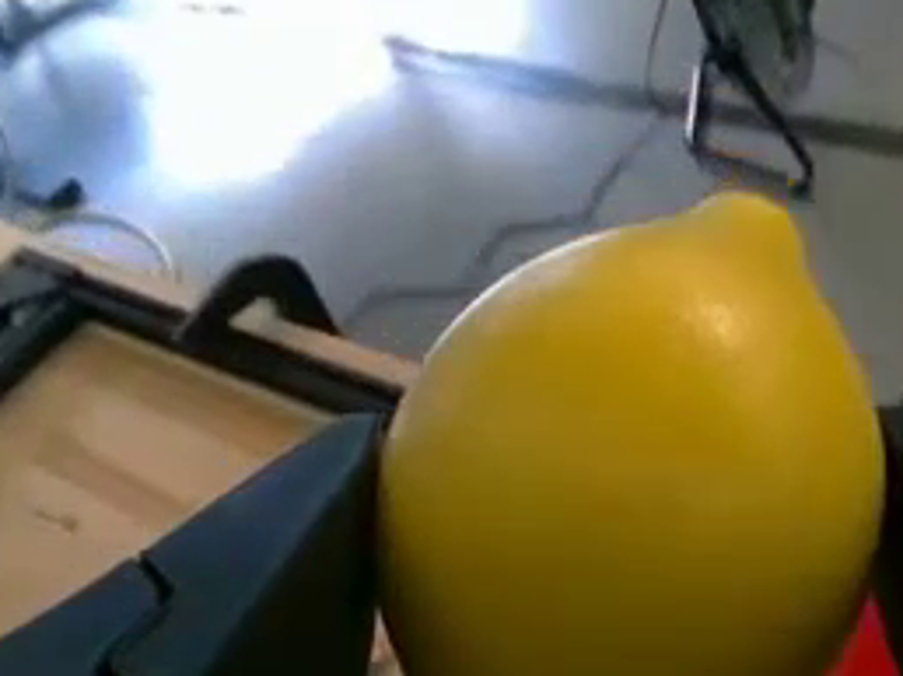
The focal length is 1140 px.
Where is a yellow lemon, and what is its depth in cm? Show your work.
Position in the image: (635, 429)
Endpoints: (383, 601), (877, 436)
Apparent span = sqrt((877 - 383)^2 + (601 - 436)^2) = 521 px
Physical span ≈ 4.1 cm
Depth = focal length * physical span / apparent span = 1140 * 4.1 / 521 = 9.0 cm
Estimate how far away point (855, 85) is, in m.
2.241
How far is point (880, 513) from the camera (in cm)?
9.2
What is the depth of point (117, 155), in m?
2.601
